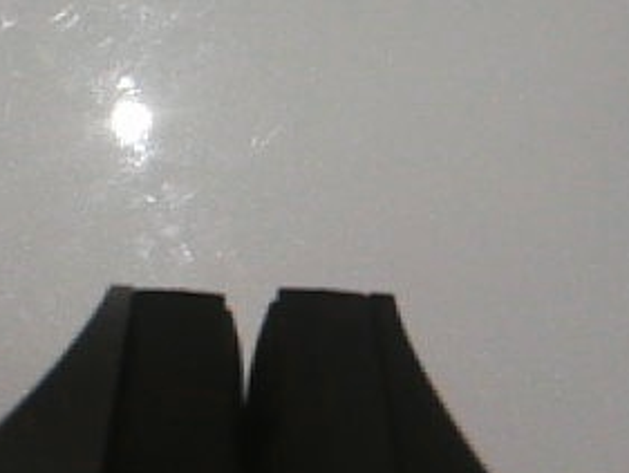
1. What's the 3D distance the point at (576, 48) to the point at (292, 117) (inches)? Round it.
Best guess: 4 in.
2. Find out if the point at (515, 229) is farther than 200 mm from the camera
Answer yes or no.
yes
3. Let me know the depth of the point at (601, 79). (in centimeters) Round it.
Maybe 35 cm.
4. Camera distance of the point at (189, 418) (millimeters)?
91 mm or so.
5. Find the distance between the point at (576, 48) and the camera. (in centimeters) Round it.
The camera is 35 cm from the point at (576, 48).
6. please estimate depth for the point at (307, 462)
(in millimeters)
86 mm from the camera.
